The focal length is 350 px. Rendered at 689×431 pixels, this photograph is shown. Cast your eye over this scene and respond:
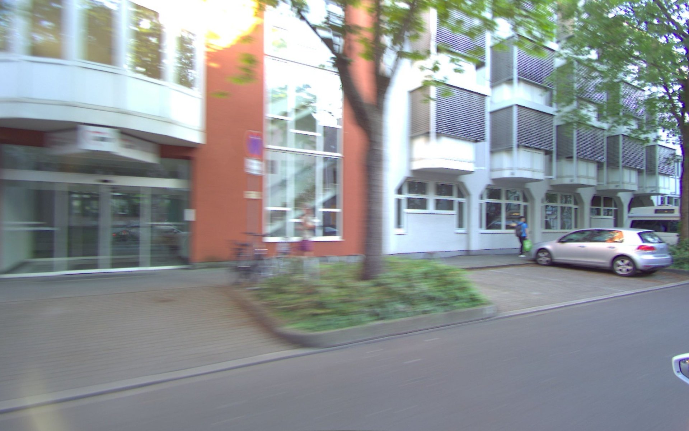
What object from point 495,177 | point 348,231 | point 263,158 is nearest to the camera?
point 263,158

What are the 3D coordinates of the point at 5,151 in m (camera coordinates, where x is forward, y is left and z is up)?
(9.13, 8.81, 1.66)

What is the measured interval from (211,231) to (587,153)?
60.1 feet

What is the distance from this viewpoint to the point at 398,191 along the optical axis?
13759 millimetres

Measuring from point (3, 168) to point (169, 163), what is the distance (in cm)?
404

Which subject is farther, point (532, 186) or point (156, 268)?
point (532, 186)

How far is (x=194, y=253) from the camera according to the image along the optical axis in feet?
32.8

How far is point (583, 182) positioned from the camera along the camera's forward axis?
743 inches

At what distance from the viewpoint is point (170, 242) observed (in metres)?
11.9

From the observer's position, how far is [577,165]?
58.4ft

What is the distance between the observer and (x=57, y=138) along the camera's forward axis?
8195 millimetres

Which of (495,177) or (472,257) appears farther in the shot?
(495,177)

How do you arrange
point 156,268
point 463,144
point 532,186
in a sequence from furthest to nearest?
point 532,186
point 463,144
point 156,268

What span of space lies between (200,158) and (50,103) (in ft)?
11.3

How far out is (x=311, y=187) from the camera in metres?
13.8

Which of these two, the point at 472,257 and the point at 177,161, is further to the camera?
the point at 472,257

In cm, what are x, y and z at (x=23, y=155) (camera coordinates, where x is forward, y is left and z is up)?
(1035, 948, 176)

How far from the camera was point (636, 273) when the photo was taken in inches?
437

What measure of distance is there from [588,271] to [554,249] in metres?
1.70

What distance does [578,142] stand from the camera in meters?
17.6

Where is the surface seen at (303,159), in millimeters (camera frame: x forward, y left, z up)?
(13605, 1696, 2168)

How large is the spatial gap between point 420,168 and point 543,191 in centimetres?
1184

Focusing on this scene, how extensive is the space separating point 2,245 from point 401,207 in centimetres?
1193
